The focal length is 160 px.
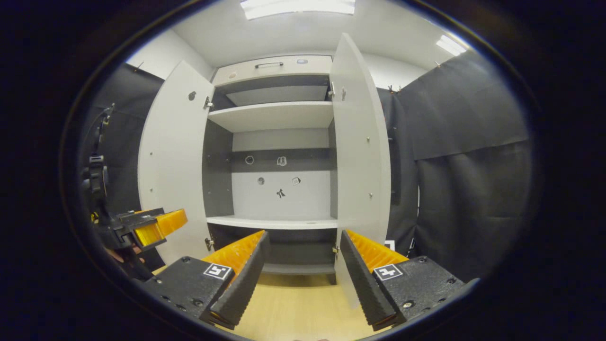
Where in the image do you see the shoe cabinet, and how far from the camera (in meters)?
[279, 156], 0.750 meters

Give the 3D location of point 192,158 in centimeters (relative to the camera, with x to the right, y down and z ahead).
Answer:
(-37.4, -5.8, 40.9)

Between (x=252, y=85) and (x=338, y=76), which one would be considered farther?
(x=252, y=85)

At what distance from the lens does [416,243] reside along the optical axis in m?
0.910

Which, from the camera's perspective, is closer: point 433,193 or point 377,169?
point 377,169

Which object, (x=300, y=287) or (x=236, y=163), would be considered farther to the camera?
(x=236, y=163)

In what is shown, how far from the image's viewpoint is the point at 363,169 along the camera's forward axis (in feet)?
0.848

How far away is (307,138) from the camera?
29.31 inches

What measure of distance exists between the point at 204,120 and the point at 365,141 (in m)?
0.549

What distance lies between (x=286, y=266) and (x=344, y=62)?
0.802 meters

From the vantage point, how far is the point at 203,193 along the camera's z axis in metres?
0.476

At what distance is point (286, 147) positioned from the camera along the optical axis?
0.748 metres

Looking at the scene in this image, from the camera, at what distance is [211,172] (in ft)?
1.783

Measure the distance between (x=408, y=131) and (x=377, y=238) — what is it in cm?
121.7

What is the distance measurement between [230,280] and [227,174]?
2.343ft

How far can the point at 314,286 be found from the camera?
473mm

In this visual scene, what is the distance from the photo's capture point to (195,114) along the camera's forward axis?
0.390 m

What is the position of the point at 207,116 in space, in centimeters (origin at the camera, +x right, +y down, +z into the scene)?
(-37.6, -25.6, 46.3)
